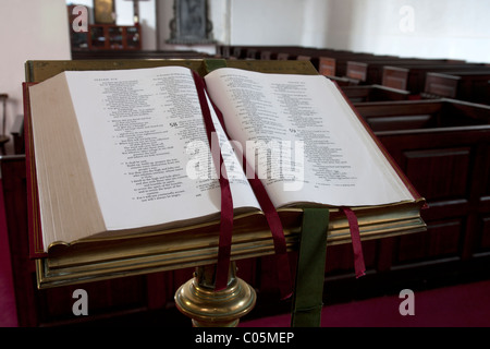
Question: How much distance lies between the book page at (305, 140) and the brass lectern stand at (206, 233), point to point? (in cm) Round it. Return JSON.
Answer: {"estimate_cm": 24}

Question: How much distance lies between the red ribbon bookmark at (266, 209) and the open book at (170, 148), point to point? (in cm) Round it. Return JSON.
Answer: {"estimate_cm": 16}

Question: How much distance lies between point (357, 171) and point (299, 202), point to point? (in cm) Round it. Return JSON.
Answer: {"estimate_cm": 14}

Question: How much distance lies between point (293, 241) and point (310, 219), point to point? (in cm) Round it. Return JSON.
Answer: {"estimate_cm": 5}

